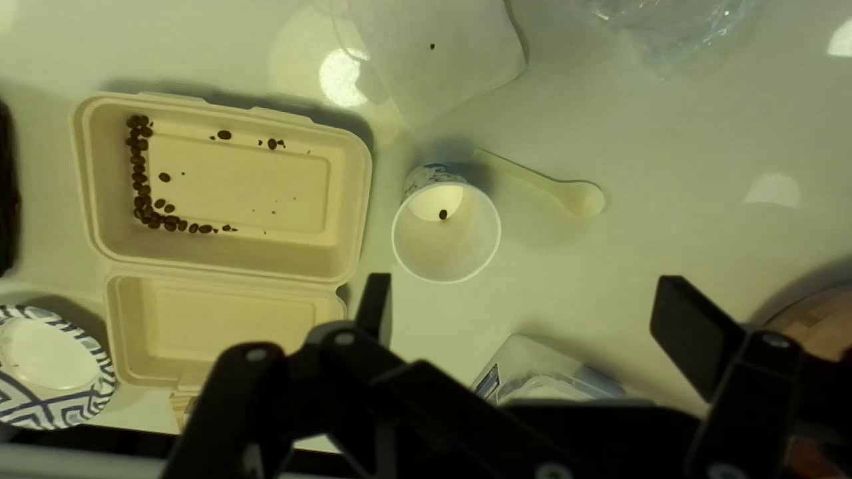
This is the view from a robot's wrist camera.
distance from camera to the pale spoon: 50.0 centimetres
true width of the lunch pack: 22.5 centimetres
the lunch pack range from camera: 47.3 centimetres
